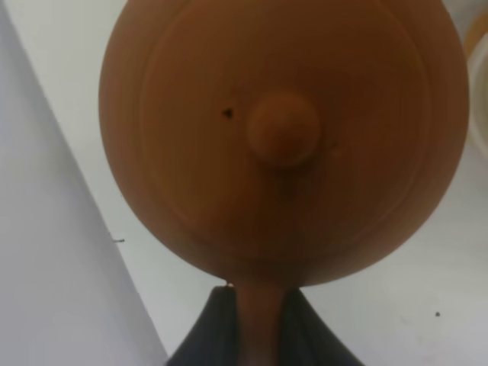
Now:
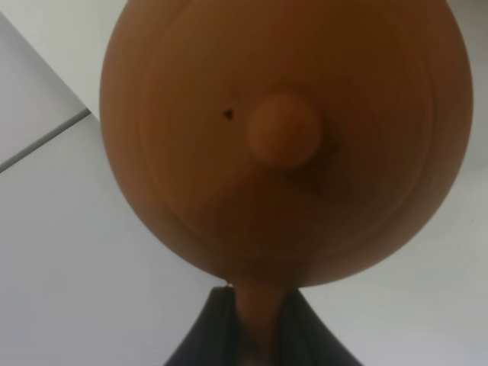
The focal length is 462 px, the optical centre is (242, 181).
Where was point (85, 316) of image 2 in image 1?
out of view
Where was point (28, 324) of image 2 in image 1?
out of view
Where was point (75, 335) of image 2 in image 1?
out of view
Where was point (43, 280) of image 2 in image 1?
out of view
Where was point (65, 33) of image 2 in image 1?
out of view
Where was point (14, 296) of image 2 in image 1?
out of view
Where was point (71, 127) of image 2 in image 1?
out of view
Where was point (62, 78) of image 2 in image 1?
out of view
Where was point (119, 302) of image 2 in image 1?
out of view
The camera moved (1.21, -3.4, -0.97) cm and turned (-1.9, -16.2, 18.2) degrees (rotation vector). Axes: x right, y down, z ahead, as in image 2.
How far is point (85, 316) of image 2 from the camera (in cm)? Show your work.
Match in image 1: out of view, so can't triangulate
Depth by eye ≈ 30.2 cm
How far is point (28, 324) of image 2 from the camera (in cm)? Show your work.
Match in image 1: out of view, so can't triangulate
Depth by eye ≈ 28.8 cm
